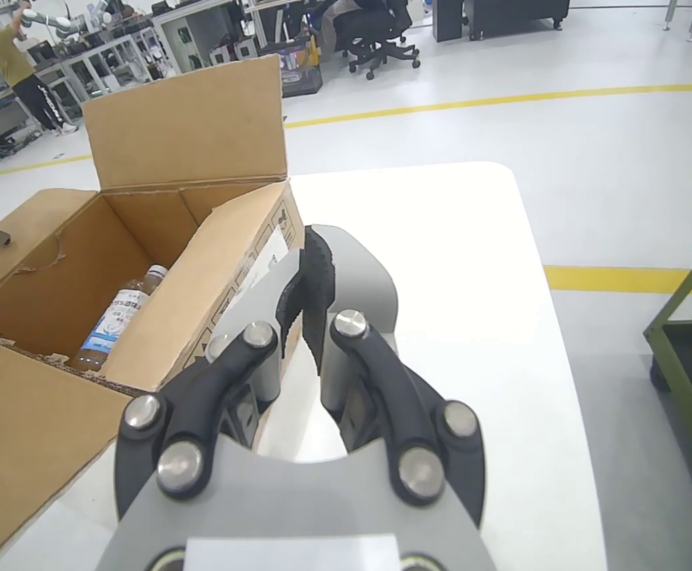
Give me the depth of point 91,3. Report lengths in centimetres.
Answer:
345.1
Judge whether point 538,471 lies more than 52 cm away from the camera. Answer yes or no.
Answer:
No
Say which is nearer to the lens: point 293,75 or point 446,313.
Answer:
point 446,313
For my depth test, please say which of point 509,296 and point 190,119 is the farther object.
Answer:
point 509,296
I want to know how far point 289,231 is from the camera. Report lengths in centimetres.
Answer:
32.6
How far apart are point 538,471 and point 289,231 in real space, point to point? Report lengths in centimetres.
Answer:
29.8
